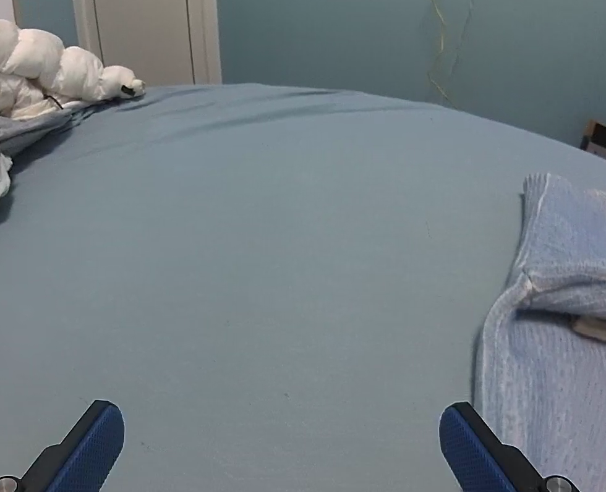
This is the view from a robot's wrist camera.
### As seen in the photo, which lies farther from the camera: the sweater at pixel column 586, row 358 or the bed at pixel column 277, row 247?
The bed.

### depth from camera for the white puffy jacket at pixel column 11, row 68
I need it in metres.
~0.469 m.

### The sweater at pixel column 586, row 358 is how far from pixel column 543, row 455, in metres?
~0.101 m.

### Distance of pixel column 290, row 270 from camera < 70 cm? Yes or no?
Yes.

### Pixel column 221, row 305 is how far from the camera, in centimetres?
~27.5 cm.

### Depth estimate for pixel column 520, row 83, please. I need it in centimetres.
~126.7 cm.

